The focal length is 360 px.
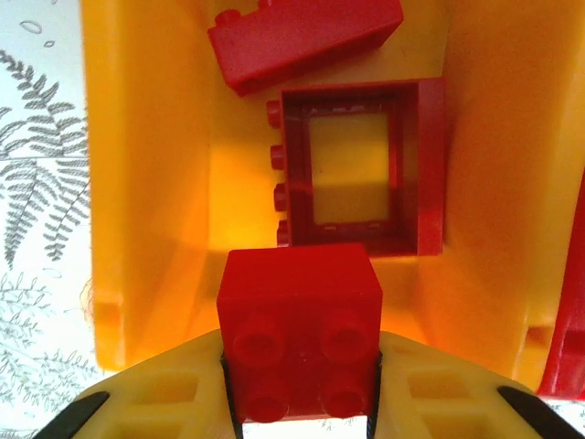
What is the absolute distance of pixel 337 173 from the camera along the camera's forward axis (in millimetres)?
159

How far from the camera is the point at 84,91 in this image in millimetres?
156

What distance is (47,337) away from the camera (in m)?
0.180

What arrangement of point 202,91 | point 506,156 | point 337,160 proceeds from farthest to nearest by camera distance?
1. point 337,160
2. point 202,91
3. point 506,156

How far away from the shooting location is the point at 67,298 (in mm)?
175

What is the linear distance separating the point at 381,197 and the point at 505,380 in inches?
4.09

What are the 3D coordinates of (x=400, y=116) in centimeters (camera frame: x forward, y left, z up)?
(14.5, -4.3, 4.2)

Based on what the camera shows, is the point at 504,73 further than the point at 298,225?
No

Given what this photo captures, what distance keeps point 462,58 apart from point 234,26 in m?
0.081

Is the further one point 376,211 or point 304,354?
point 376,211

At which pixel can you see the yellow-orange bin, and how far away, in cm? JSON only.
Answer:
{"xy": [136, 183], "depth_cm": 9.0}

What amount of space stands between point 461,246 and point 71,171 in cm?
16.7

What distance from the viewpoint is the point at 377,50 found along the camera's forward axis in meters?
0.147

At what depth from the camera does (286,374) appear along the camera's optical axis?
0.075m

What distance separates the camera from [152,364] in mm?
73

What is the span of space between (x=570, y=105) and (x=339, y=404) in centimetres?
8.5

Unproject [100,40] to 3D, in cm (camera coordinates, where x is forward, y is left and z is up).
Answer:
(7.7, 4.3, 3.9)

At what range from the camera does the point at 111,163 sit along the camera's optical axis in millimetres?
84

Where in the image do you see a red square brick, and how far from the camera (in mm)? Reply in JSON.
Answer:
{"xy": [302, 321], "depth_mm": 70}
